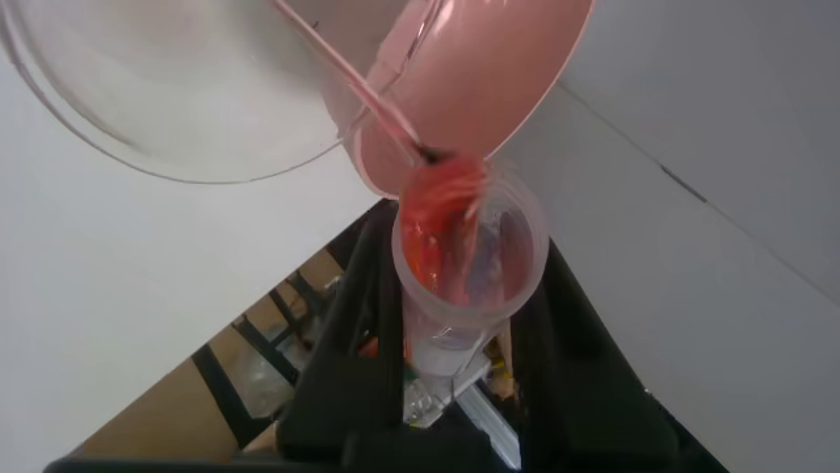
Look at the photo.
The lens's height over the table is 173 mm.
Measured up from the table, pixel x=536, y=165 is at 47 mm.
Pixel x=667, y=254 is 202 mm above the table.
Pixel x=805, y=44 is 157 mm above the table.
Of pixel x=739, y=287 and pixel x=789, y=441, pixel x=739, y=287 is lower.
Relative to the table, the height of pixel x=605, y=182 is 113 mm.
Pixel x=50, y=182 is 0 mm above the table.
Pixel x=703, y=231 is 206 mm above the table.
